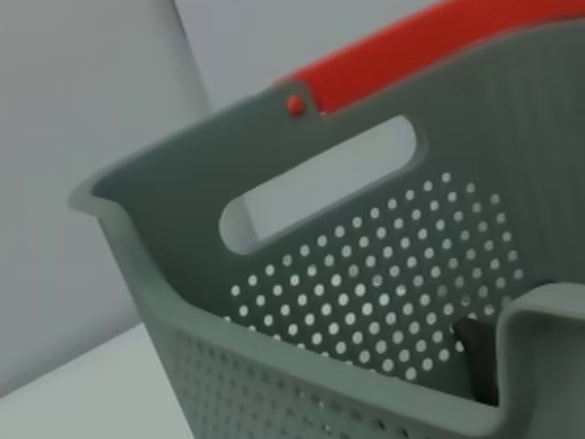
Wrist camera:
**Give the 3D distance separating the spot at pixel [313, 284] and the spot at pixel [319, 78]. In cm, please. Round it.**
Approximately 9 cm.

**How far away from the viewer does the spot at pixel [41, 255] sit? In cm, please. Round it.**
Approximately 87 cm.

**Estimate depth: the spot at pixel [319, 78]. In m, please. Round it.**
Approximately 0.55 m.

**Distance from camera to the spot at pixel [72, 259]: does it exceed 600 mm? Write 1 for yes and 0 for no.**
1

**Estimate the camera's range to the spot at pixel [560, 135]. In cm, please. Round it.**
Approximately 57 cm.

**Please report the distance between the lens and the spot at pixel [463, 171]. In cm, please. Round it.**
Approximately 58 cm.

